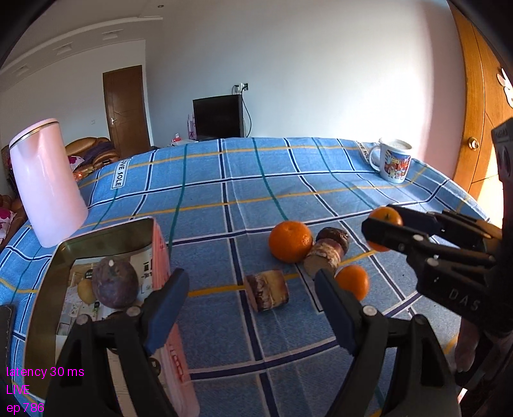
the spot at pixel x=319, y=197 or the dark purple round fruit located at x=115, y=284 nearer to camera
The dark purple round fruit located at x=115, y=284 is closer to the camera.
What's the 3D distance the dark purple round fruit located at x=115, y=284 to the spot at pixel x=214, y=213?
It comes to 0.17 meters.
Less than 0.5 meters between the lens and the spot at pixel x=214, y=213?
Yes
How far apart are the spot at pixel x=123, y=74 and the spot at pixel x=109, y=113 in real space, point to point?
roughly 0.90 meters
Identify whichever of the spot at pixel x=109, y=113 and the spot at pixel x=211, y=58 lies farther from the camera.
Farther: the spot at pixel x=109, y=113
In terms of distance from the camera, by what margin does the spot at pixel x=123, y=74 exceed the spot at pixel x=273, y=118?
Approximately 1.08 meters.
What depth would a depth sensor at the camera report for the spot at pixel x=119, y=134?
Somewhere near 3.13 meters.
